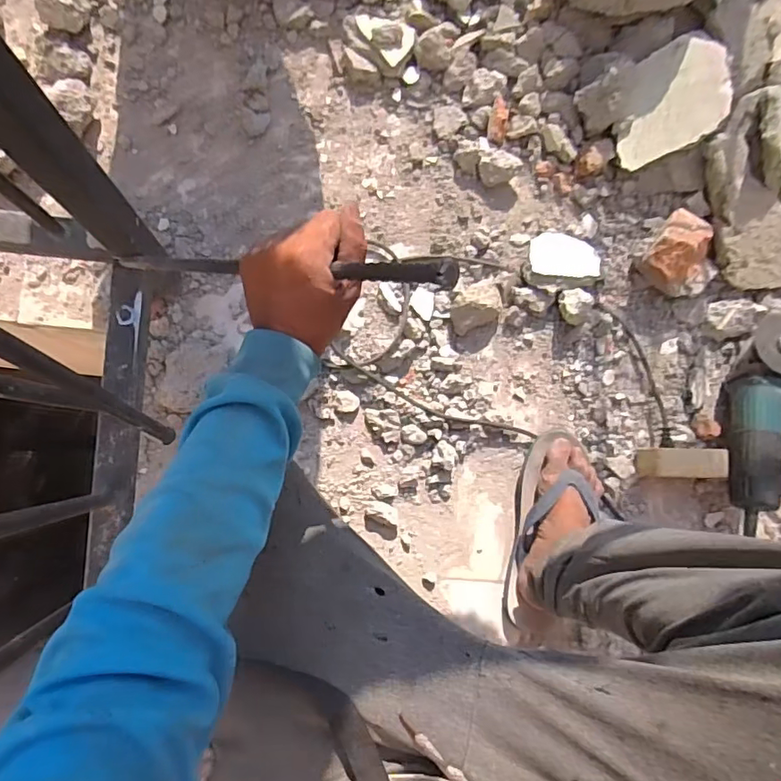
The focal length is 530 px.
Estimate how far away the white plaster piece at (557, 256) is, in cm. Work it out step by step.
Endpoints: (524, 267), (601, 267)
True span ≈ 10.8 cm
Apparent span = 601 − 524 = 77 px
Distance = focal length × true span ÷ apparent span = 530 × 10.8 ÷ 77 = 74.3 cm
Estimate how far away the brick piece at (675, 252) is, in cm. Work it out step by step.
Endpoints: (707, 221), (659, 291)
True span ≈ 11.9 cm
Apparent span = √((707 − 659)² + (291 − 221)²) = 85 px
Distance = focal length × true span ÷ apparent span = 530 × 11.9 ÷ 85 = 74.2 cm
